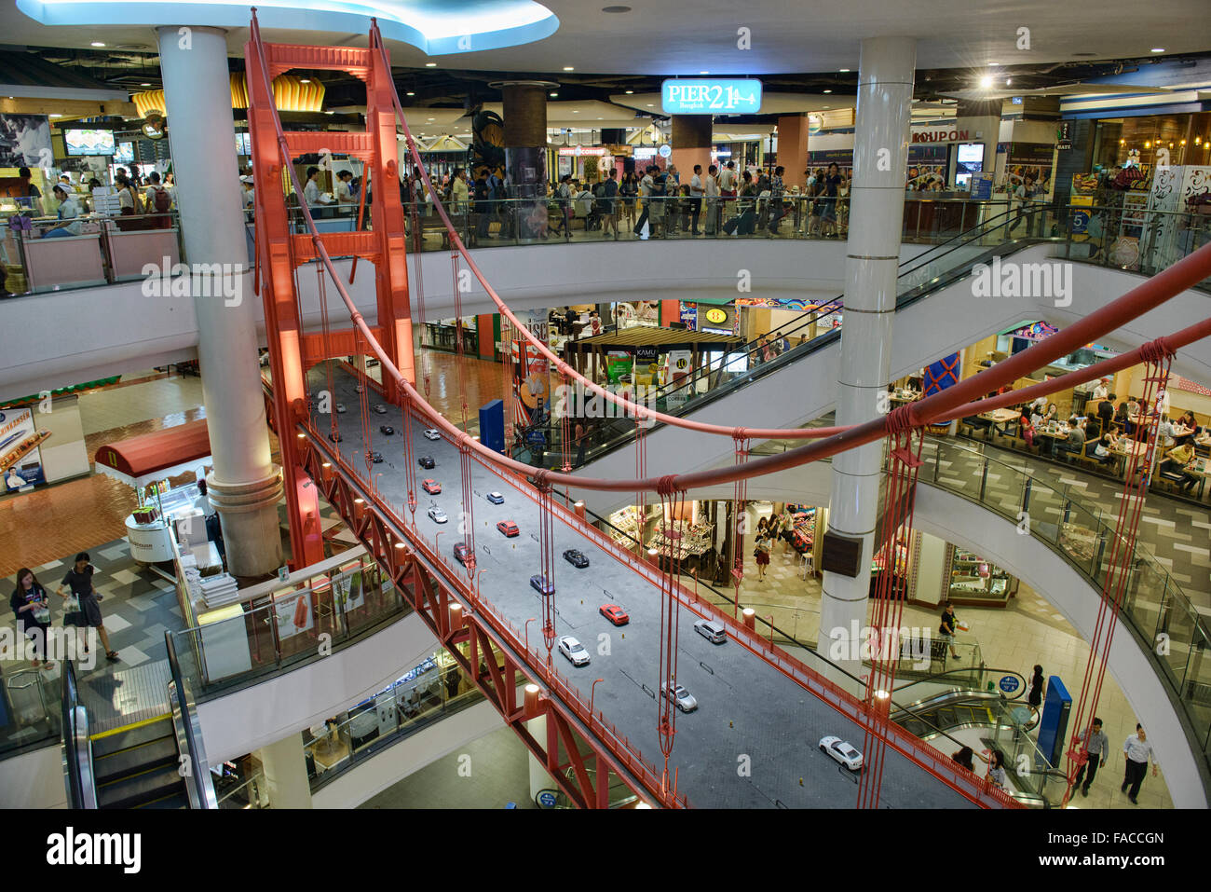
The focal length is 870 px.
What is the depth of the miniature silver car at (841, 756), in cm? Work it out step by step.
Edge pixels: (821, 738), (861, 768)
True span ≈ 31.2 cm
Apparent span = √((861 - 821)² + (768 - 738)²) = 50 px
Distance from the camera = focal length · true span / apparent span = 870 · 31.2 / 50 = 542.9 cm
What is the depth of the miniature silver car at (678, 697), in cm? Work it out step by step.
Edge pixels: (669, 685), (694, 712)
True span ≈ 24.5 cm
Apparent span = √((694 - 669)² + (712 - 685)²) = 37 px
Distance from the camera = focal length · true span / apparent span = 870 · 24.5 / 37 = 576.1 cm
